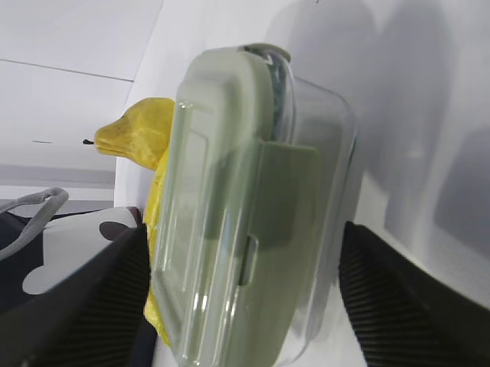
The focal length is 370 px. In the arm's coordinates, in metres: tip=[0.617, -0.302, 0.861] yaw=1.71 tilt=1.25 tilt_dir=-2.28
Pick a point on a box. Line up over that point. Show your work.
Box: pixel (253, 215)
Where the gripper would land: (371, 257)
Gap right in the picture ≈ -0.001 m
Gap up in the picture ≈ 0.011 m
Picture right, in the arm's axes = (cos(yaw), sin(yaw)) = (cos(1.71), sin(1.71)) = (-0.139, 0.990)
Picture up, in the arm's axes = (-sin(yaw), cos(yaw)) = (-0.990, -0.139)
Move = gap right * picture right + gap up * picture up = -0.001 * (-0.139, 0.990) + 0.011 * (-0.990, -0.139) = (-0.011, -0.003) m
Goal = tip + move = (0.617, -0.302) + (-0.011, -0.003) = (0.606, -0.305) m
Length of the move = sqrt((-0.011)^2 + (-0.003)^2) = 0.011 m
Lined up before moving (within 0.02 m)? 0.011 < 0.02, so yes
